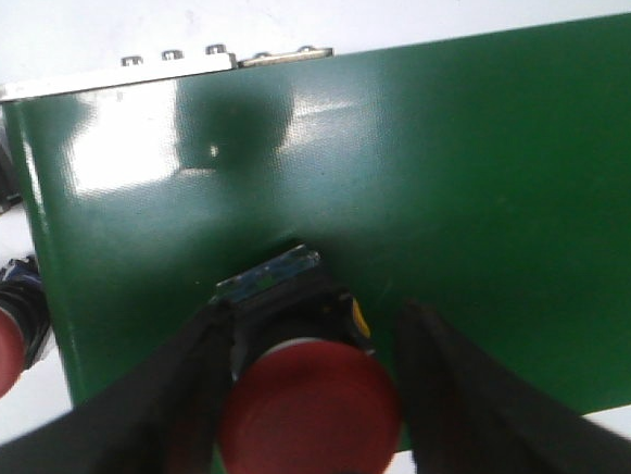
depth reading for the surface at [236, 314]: 6.0 inches.
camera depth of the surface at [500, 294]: 7.9 inches.
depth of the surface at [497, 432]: 3.0 inches.
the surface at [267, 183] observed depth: 7.2 inches.
